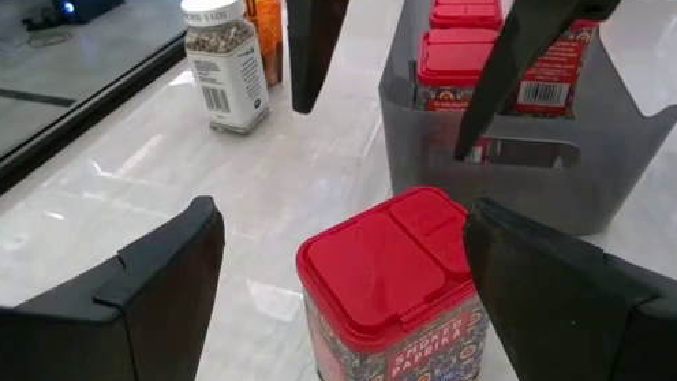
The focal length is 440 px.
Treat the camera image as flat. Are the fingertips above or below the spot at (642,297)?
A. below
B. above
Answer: B
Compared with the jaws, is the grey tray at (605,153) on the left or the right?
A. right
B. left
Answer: A
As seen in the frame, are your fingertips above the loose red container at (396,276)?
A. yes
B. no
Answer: A
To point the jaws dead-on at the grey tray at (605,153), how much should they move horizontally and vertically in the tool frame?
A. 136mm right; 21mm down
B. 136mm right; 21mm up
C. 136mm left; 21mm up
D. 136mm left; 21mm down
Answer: A
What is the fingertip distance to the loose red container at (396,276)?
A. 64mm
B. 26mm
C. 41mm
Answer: C
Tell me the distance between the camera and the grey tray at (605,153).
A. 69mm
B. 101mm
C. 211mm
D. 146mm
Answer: C
